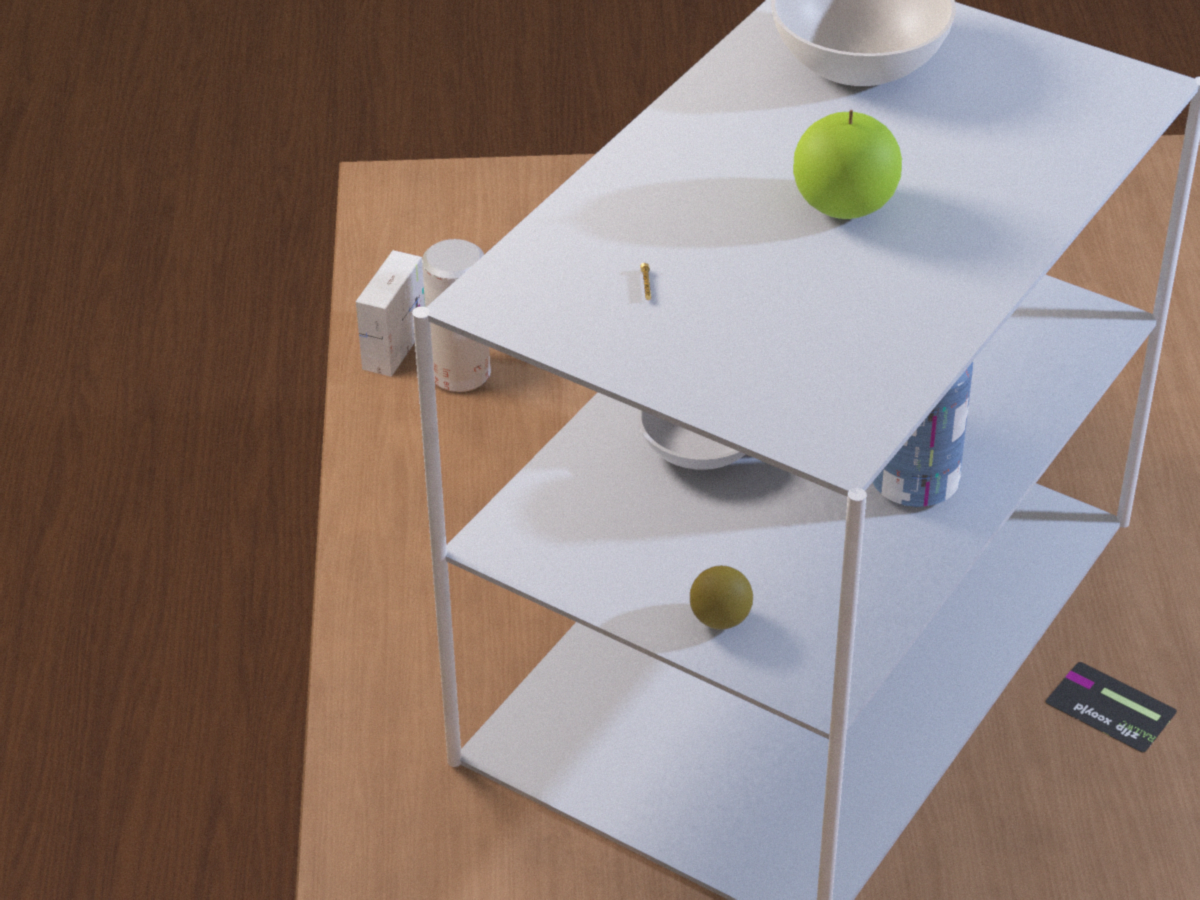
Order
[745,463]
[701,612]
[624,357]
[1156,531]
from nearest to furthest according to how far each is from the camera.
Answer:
[624,357]
[701,612]
[745,463]
[1156,531]

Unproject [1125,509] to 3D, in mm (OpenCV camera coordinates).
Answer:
(430, 49, 2047)

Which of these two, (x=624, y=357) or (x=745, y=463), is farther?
(x=745, y=463)

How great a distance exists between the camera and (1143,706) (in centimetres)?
191.4

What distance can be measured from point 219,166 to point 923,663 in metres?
1.999

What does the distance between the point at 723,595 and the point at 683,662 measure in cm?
5.2

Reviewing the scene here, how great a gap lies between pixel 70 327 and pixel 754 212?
192.3cm

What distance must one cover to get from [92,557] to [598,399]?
1.380 meters

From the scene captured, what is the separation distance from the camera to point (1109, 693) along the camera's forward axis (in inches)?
75.77

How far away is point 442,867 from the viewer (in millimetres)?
1807

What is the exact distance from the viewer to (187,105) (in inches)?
149.37

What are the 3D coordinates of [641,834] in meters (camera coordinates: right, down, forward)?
(0.030, 0.280, 1.821)

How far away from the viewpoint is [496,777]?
6.111 ft

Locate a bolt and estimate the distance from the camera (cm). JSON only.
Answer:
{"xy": [646, 281], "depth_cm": 160.3}

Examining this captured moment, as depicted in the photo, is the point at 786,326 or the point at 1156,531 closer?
the point at 786,326

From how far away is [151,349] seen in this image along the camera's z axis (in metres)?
3.367

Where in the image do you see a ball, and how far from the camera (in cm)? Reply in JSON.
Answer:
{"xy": [721, 597], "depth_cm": 164.8}

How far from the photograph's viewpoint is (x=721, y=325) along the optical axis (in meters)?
1.577

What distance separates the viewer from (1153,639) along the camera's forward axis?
196.7 cm
